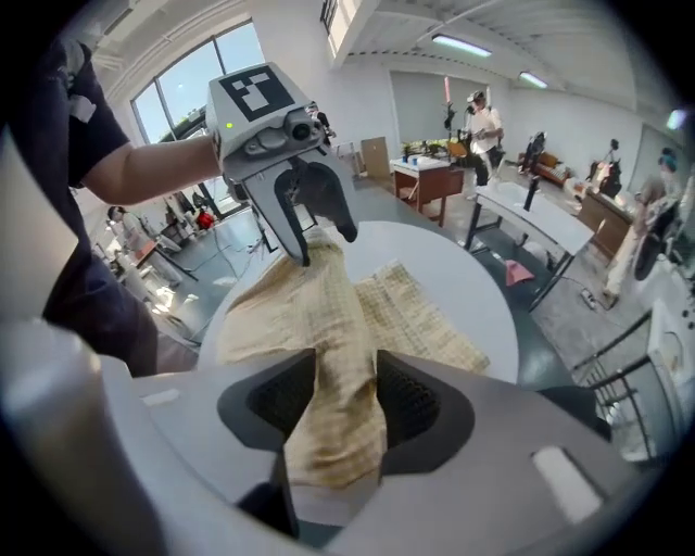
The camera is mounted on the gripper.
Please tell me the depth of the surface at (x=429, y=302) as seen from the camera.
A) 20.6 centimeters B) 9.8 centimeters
A)
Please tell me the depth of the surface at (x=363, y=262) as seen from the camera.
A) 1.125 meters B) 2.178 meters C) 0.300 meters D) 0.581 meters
C)
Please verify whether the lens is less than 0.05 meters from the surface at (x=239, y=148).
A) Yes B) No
B)
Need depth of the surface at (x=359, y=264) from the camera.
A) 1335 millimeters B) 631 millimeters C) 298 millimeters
C)
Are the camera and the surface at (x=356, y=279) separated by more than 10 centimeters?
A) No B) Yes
B)
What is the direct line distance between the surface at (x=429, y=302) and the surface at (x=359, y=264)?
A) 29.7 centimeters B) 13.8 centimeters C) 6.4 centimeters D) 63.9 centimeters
B)
